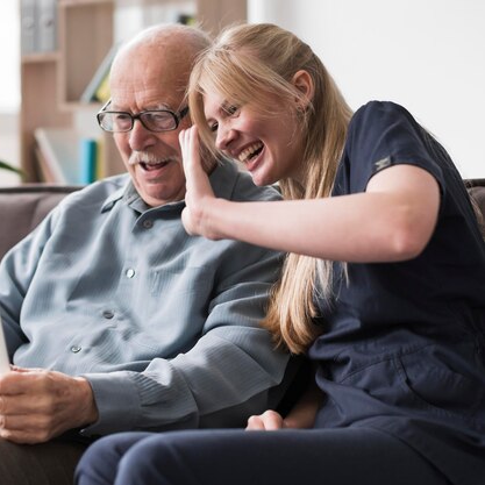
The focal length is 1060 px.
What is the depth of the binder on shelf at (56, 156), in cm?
377.0
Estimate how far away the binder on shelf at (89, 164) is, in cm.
352.9
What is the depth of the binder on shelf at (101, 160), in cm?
353.1
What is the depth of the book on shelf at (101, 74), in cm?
349.0
